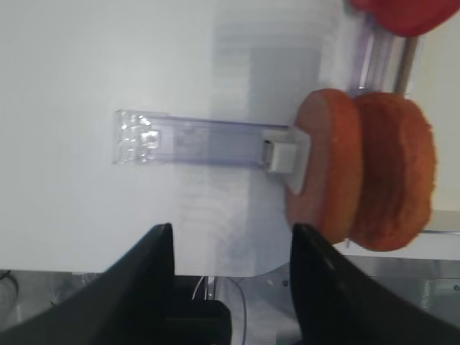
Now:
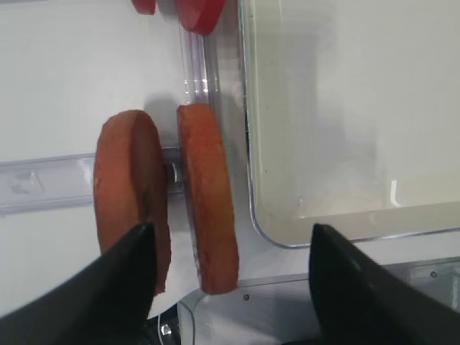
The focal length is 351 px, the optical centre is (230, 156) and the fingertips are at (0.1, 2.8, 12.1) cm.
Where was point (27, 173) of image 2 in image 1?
[193, 130]
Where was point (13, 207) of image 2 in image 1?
[173, 157]
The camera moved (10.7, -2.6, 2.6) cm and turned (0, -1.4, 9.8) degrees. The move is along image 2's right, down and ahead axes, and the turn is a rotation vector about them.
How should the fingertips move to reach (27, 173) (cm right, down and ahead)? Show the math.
Same point in image 1: (193, 130)
Lens distortion: small
With the camera's turn undone = (193, 130) rotated by (0, 1.4, -9.8) degrees = (198, 136)
Shift in x = 198 - 27 = 171 px
Pixels from centre = 198 - 230 = -32 px
Depth = (focal length * move right - pixels from centre * move ahead) / shift = (351 * 10.7 - (-32) * 2.6) / 171 = (3755.7 - (-83.2)) / 171 = 3838.9 / 171 = 22.4 cm
Right of the camera = (x - centre x) * depth / focal length = (27 - 230) * 22.4 / 351 = -13.0 cm
Down from the camera = (y - centre y) * depth / focal length = (173 - 156) * 22.4 / 351 = 1.1 cm
Offset = (right, down, depth) - fingertips = (-13.0, 1.1, 22.4) - (0.1, 2.8, 12.1) = (-13.1, -1.7, 10.3) cm
Between the fingers? no
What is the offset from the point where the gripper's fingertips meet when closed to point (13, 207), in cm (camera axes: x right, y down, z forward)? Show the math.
Same point in image 1: (173, 157)
Lens distortion: small
With the camera's turn undone = (173, 157) rotated by (0, 1.4, -9.8) degrees = (183, 166)
Shift in x = 183 - 13 = 170 px
Pixels from centre = 183 - 230 = -47 px
Depth = (focal length * move right - pixels from centre * move ahead) / shift = (351 * 10.7 - (-47) * 2.6) / 170 = (3755.7 - (-122.2)) / 170 = 3877.9 / 170 = 22.8 cm
Right of the camera = (x - centre x) * depth / focal length = (13 - 230) * 22.8 / 351 = -14.1 cm
Down from the camera = (y - centre y) * depth / focal length = (207 - 156) * 22.8 / 351 = 3.3 cm
Offset = (right, down, depth) - fingertips = (-14.1, 3.3, 22.8) - (0.1, 2.8, 12.1) = (-14.2, 0.5, 10.7) cm
Between the fingers? no
